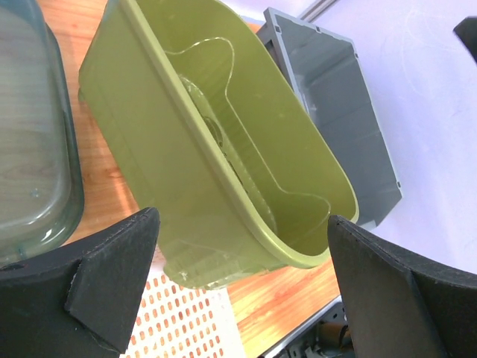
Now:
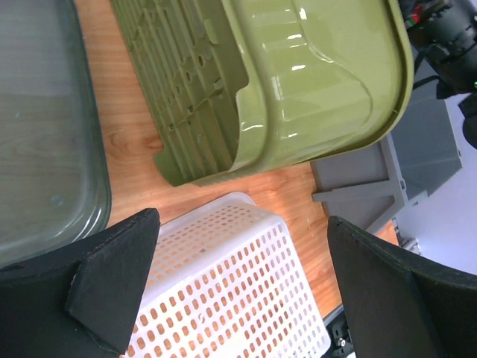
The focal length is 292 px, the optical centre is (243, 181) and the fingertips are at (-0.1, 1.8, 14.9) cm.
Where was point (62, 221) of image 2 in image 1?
[26, 238]
